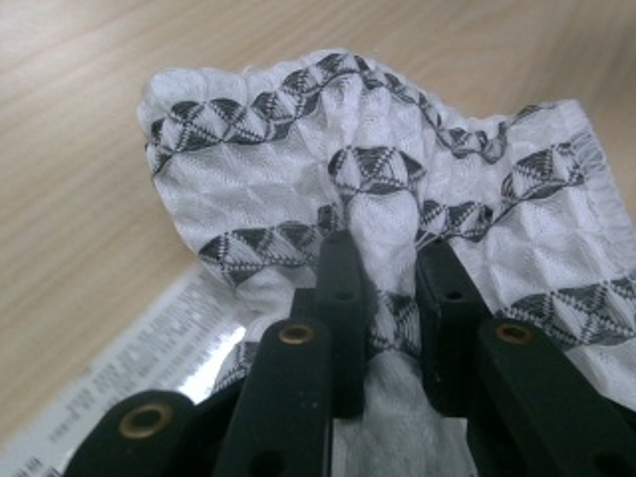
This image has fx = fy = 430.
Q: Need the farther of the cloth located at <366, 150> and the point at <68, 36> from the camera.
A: point at <68, 36>
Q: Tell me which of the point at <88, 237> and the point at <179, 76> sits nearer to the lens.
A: point at <179, 76>
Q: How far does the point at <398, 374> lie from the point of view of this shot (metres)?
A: 0.080
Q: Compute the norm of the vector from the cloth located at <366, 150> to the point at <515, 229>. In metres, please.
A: 0.039
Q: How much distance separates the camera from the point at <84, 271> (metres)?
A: 0.127
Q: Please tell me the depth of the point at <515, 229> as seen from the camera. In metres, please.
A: 0.094
